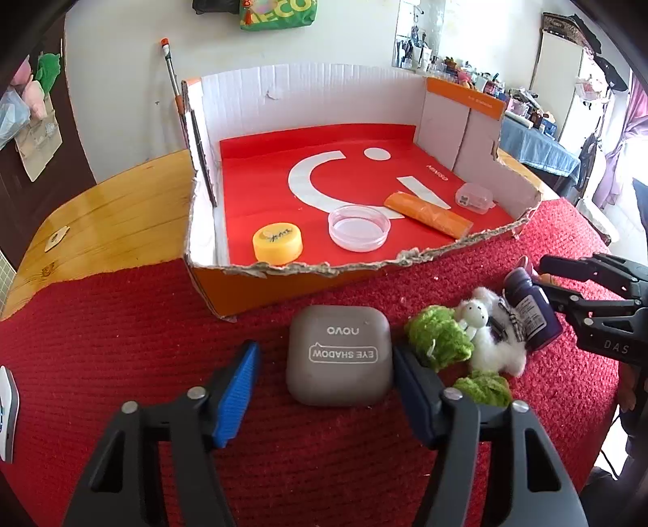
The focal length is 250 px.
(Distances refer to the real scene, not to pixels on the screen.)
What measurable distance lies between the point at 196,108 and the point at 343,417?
22.6cm

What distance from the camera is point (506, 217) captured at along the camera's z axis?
192mm

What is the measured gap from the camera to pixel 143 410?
0.204 ft

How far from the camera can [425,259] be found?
110 mm

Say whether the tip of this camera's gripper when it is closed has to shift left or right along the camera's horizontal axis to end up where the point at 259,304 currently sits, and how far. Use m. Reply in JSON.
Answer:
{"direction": "left", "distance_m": 0.035}

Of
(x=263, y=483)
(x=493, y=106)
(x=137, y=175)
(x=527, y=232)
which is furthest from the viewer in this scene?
(x=137, y=175)

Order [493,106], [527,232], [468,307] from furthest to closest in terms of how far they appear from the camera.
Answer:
[527,232]
[493,106]
[468,307]

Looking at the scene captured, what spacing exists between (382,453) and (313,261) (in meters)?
0.11

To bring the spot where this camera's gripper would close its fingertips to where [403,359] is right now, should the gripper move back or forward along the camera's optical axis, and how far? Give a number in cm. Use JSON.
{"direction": "back", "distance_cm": 3.2}

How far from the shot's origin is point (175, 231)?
0.18 m

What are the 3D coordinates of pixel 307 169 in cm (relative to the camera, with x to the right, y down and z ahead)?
(-1.7, -11.4, 23.5)

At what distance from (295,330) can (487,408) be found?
87 mm

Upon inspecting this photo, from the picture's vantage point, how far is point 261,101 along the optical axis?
210 mm

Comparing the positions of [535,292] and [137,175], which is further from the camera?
[137,175]

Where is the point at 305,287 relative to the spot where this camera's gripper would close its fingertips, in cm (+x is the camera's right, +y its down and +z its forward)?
(-1.0, -3.2, -0.3)

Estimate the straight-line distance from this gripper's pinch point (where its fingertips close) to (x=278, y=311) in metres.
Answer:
0.03

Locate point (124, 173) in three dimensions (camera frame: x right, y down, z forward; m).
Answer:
(-0.321, -0.173, 0.273)

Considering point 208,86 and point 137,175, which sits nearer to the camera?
point 208,86

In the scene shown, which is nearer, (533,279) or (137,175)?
(533,279)

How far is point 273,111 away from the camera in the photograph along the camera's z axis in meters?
0.22

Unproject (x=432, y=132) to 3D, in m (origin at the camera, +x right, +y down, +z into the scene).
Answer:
(0.143, -0.198, 0.266)

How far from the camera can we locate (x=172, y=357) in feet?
0.38

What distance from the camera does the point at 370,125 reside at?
27.0 centimetres

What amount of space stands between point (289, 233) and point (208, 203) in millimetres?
84

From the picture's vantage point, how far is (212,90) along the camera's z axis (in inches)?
6.96

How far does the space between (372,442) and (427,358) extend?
0.05 m

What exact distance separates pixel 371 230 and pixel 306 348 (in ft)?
0.33
